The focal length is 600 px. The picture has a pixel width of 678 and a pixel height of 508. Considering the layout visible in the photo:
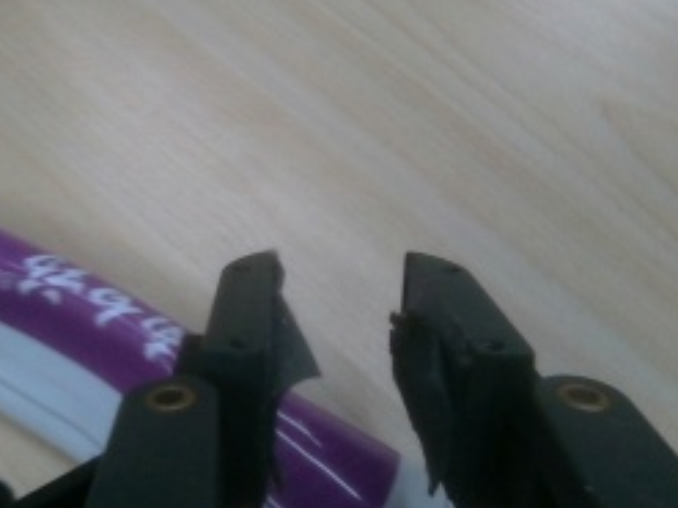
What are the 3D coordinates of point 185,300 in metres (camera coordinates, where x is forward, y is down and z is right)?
(0.144, 0.012, -0.038)

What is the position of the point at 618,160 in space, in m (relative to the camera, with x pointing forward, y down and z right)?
(0.170, -0.025, 0.076)

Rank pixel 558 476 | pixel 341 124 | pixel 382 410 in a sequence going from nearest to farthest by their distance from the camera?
pixel 558 476 < pixel 382 410 < pixel 341 124

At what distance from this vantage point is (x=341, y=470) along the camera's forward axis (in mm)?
100

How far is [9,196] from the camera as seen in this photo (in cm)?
15.0

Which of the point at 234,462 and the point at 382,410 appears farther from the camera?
the point at 382,410

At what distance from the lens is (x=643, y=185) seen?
0.552 ft

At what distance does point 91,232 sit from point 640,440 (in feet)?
0.424

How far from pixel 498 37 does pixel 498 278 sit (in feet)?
0.251

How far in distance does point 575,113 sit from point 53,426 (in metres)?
0.156

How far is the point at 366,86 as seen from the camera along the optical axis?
172mm

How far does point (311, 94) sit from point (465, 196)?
5.1 cm

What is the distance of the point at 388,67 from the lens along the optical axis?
17.5 cm

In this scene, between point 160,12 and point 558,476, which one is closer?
point 558,476

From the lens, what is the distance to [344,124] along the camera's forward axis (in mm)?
167

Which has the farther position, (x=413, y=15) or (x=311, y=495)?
(x=413, y=15)

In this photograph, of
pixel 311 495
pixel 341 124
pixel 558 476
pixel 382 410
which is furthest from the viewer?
pixel 341 124

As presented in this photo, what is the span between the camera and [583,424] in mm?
67

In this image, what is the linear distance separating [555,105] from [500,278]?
0.185ft

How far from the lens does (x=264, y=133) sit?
16.3 centimetres

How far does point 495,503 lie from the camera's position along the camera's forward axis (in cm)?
7.9

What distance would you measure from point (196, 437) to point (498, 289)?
108 mm

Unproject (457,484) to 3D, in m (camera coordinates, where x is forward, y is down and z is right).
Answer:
(0.079, 0.030, 0.015)
